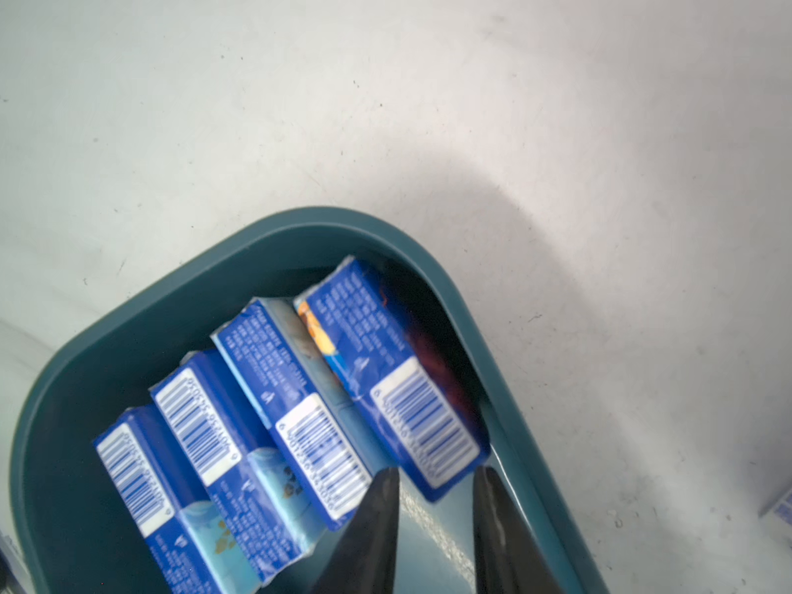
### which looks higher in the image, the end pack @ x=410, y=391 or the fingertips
The end pack @ x=410, y=391.

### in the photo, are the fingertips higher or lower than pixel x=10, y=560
Higher.

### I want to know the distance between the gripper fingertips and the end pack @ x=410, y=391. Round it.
Approx. 0.03 meters.

